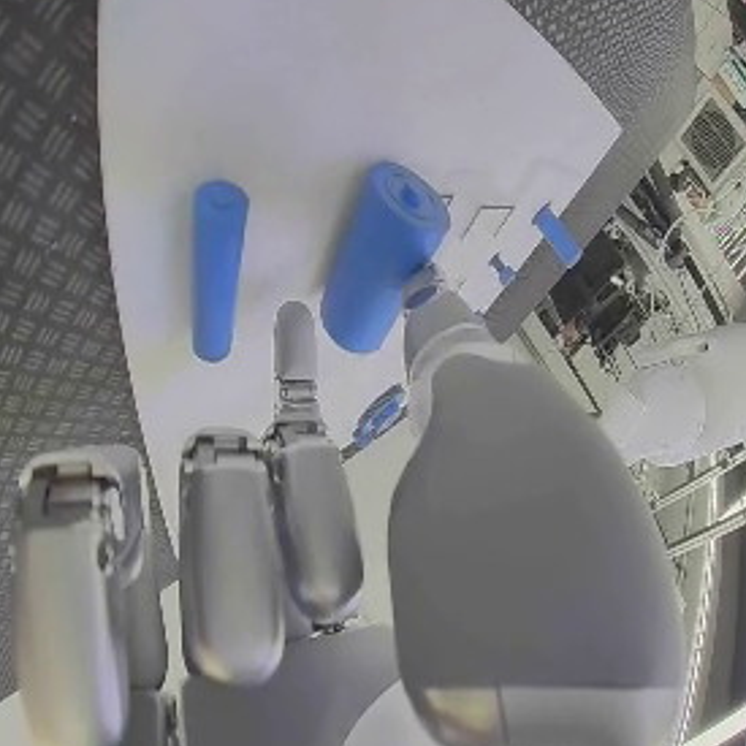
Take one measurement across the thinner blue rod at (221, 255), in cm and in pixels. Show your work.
Actual size ~ 4.9 cm
Edges: (221, 180), (221, 359)
Size in pixels = 359 - 180 = 179 px
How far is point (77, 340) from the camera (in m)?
0.092
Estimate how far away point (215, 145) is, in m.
0.080
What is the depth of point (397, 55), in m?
0.091
